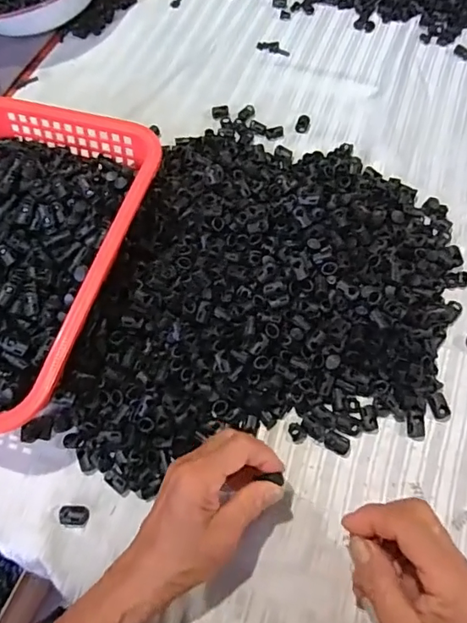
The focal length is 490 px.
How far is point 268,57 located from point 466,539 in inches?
21.55

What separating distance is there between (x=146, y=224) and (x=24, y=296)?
12.8 cm

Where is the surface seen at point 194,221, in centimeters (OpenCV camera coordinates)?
(-3.7, -8.5, 45.0)

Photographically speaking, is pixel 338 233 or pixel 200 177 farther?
pixel 200 177

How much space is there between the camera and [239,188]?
46.0 centimetres

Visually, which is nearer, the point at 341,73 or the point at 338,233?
the point at 338,233

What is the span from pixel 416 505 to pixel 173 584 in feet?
0.519

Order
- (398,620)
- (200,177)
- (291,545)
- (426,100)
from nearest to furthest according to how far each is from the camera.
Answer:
1. (398,620)
2. (291,545)
3. (200,177)
4. (426,100)

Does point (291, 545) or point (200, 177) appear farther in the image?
point (200, 177)

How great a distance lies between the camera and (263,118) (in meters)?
0.553

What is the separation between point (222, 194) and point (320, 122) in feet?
0.596

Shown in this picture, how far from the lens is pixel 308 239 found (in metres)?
0.440

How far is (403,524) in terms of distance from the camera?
0.306m

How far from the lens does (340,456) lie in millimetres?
411

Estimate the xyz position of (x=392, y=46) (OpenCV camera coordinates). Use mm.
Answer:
(198, -330, 585)

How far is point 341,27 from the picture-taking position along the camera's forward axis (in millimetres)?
610

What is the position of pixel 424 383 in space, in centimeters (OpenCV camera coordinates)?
(15.9, 5.9, 42.2)

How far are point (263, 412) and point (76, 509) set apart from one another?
0.545 feet

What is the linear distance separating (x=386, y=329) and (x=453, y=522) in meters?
0.152

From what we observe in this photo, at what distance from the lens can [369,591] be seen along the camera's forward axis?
1.000 ft

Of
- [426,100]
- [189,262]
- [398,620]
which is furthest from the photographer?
[426,100]

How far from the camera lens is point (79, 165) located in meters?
0.470

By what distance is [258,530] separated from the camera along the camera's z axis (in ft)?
1.294
